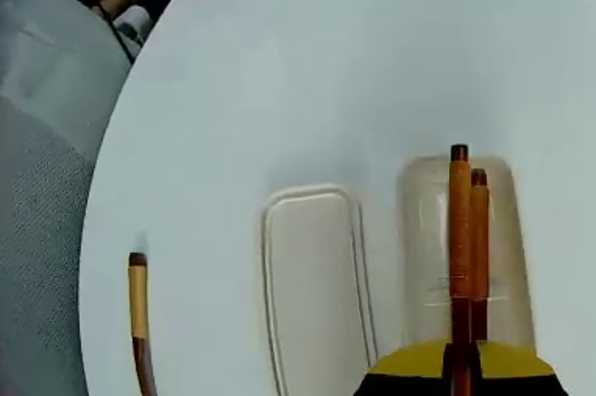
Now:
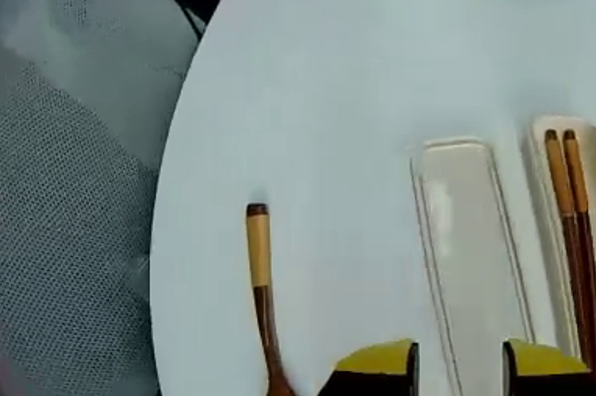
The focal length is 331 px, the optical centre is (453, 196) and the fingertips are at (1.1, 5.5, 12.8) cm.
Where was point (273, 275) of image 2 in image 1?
[148, 328]
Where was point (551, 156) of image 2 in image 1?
[453, 204]
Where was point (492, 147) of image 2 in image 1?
[358, 199]
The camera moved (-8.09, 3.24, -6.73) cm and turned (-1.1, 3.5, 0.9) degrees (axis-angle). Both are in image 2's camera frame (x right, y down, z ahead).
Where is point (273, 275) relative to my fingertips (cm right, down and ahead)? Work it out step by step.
In image 1: (148, 328)
Lens distortion: too large to triangulate
Depth ≈ 18.2 cm
Right of the camera ≈ -11.3 cm
Down from the camera ≈ 5.0 cm
From the fingertips = (right, down, depth) − fingertips = (-11.3, 5.0, 18.2) − (1.1, 5.5, 12.8) = (-12.4, -0.5, 5.4) cm
Between the fingers? no
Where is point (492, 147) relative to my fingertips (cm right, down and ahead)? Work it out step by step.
In image 1: (358, 199)
Lens distortion: small
Corrected for the turn = (358, 199) rotated by (1.1, -3.5, -0.9) degrees = (336, 194)
Disparity in x = 336 − 492 = -156 px
Pixels from centre = 336 − 453 = -117 px
Depth = (focal length × move right − pixels from centre × move ahead) / disparity = (331 × (-8.09) − (-117) × (-6.73)) / (-156) = (-2677.79 − 787.41) / (-156) = -3465.2 / (-156) = 22.2 cm
Right of the camera = (x − centre x) × depth / focal length = (492 − 453) × 22.2 / 331 = 2.6 cm
Down from the camera = (y − centre y) × depth / focal length = (147 − 196) × 22.2 / 331 = -3.3 cm
From the fingertips = (right, down, depth) − fingertips = (2.6, -3.3, 22.2) − (1.1, 5.5, 12.8) = (1.5, -8.8, 9.4) cm
Between the fingers? no
